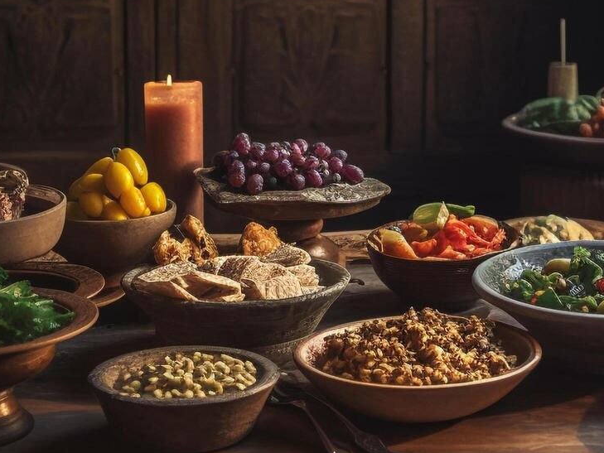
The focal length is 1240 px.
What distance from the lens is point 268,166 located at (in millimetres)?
2561

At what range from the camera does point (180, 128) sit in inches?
104

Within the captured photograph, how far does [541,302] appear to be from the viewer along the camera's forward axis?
199 centimetres

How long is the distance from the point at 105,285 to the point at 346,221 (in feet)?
11.7

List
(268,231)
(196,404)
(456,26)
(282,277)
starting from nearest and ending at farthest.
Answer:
(196,404) → (282,277) → (268,231) → (456,26)

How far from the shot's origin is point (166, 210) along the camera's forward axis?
94.3 inches

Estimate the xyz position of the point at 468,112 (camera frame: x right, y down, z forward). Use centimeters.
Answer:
(72, -49, 534)

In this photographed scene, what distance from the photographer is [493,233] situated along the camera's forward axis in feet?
7.90

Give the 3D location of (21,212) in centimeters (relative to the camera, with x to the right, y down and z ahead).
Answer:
(-48, -3, 223)

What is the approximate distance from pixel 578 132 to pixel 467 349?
7.88ft

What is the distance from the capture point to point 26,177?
7.21ft

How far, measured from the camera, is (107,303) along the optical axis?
230cm

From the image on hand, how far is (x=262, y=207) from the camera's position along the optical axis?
2504 mm

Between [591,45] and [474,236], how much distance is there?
312 cm

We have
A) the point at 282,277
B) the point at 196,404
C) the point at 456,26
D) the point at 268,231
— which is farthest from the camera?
the point at 456,26

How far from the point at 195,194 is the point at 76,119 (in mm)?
2799

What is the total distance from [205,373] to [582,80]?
3.80m

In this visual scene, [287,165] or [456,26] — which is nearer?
[287,165]

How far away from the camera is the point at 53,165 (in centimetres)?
534

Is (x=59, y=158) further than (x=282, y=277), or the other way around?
(x=59, y=158)

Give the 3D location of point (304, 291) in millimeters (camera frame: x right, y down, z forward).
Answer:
(5, 105, 2052)

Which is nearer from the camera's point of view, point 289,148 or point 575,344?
point 575,344

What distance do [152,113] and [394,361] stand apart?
101cm
